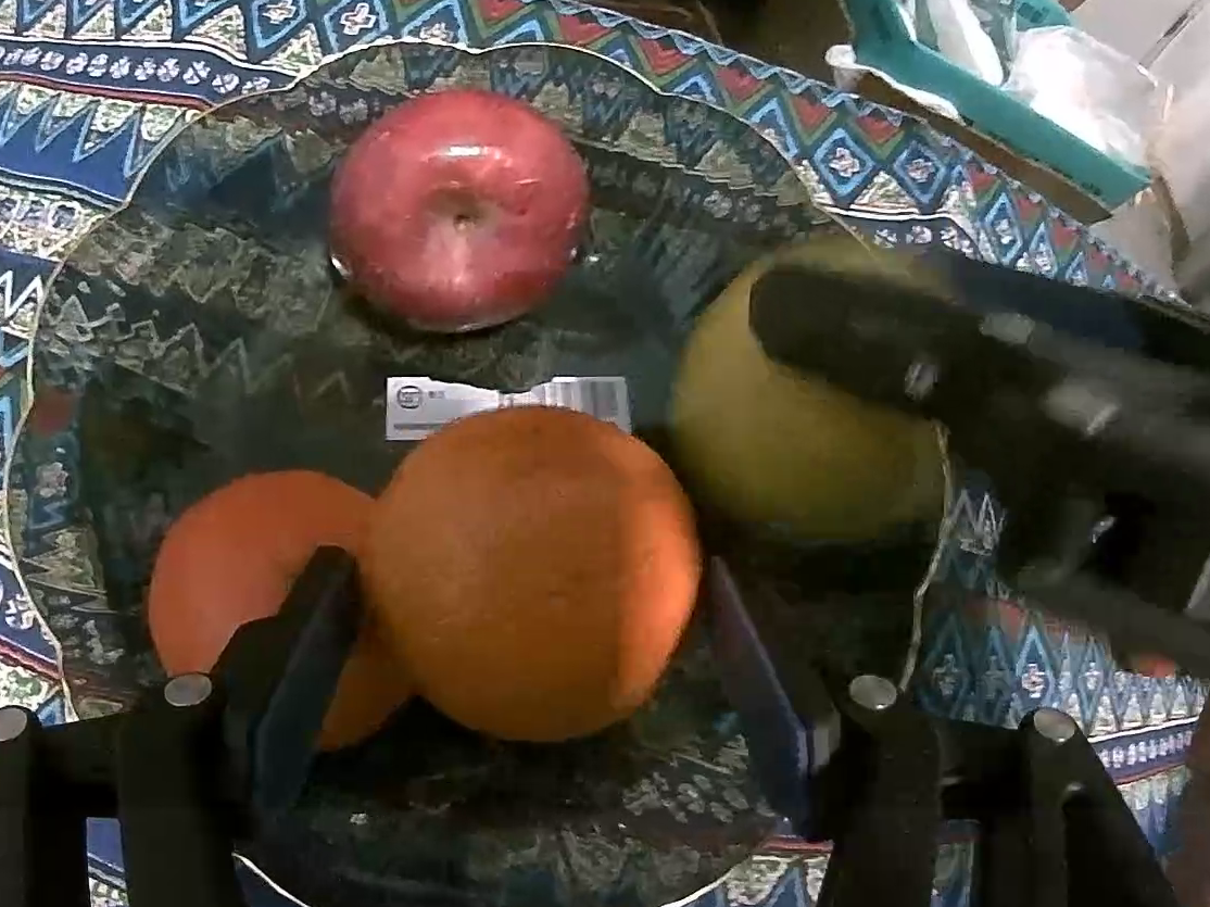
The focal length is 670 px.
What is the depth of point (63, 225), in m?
0.198
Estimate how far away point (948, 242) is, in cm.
22.1
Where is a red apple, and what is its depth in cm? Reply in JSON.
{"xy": [462, 189], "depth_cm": 16.4}
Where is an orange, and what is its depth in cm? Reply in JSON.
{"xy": [533, 546], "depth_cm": 9.4}
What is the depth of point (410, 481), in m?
0.102
